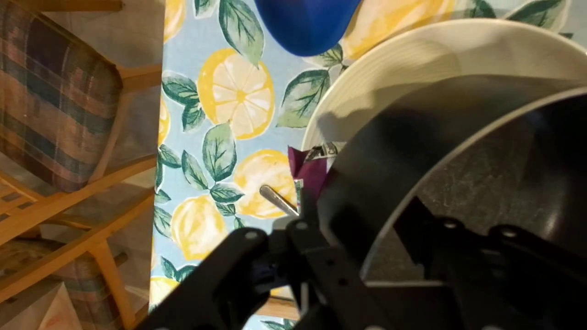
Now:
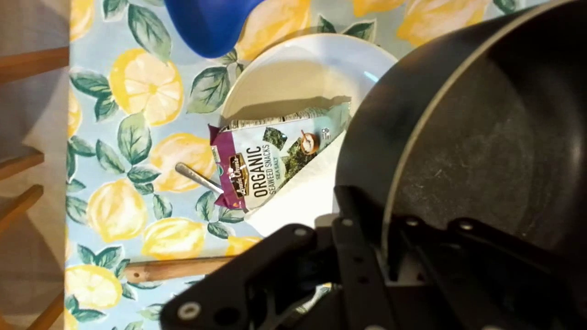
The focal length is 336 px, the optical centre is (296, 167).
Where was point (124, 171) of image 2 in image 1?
[207, 187]
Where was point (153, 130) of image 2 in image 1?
[238, 145]
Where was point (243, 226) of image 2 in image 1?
hidden
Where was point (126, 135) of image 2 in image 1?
[211, 148]
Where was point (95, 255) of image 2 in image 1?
[176, 270]
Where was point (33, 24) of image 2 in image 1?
hidden
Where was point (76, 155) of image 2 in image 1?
[163, 165]
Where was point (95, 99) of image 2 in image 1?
[183, 106]
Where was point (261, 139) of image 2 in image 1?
hidden
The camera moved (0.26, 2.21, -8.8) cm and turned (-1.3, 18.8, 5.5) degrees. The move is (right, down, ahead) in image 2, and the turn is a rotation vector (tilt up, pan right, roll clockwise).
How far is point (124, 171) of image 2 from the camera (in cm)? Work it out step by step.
In image 1: (207, 187)
Lens distortion: small
With the camera's turn undone = (207, 187) rotated by (1.3, -18.8, -5.5) degrees = (75, 198)
Disparity in x = 75 - 124 = -49 px
Pixels from centre = 75 - 296 = -221 px
Depth = (focal length × move right - pixels from centre × move ahead) / disparity = (336 × 0.26 - (-221) × (-8.8)) / (-49) = (87.36 - 1944.8) / (-49) = -1857.44 / (-49) = 37.9 cm
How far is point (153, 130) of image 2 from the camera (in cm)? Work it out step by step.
In image 1: (238, 145)
Lens distortion: small
With the camera's turn undone = (238, 145) rotated by (1.3, -18.8, -5.5) degrees = (110, 146)
Disparity in x = 110 - 153 = -43 px
Pixels from centre = 110 - 296 = -186 px
Depth = (focal length × move right - pixels from centre × move ahead) / disparity = (336 × 0.26 - (-186) × (-8.8)) / (-43) = (87.36 - 1636.8) / (-43) = -1549.44 / (-43) = 36.0 cm
